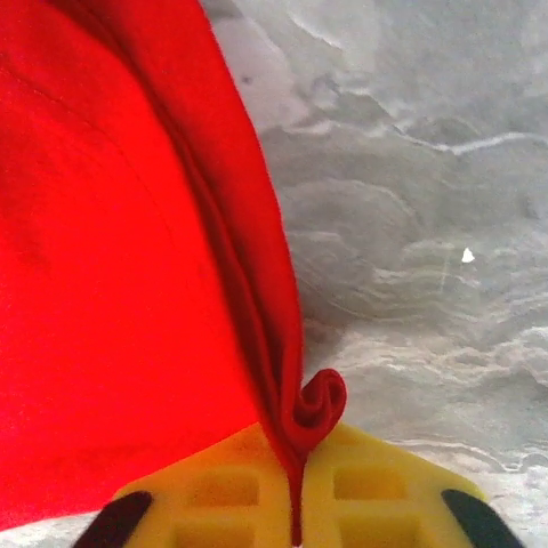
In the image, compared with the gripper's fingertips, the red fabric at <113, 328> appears higher.
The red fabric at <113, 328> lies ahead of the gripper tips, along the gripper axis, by 2.8 cm.
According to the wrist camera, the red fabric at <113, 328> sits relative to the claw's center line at 1.1 cm up.
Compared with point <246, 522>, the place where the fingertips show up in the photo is higher.
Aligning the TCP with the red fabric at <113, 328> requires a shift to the left.
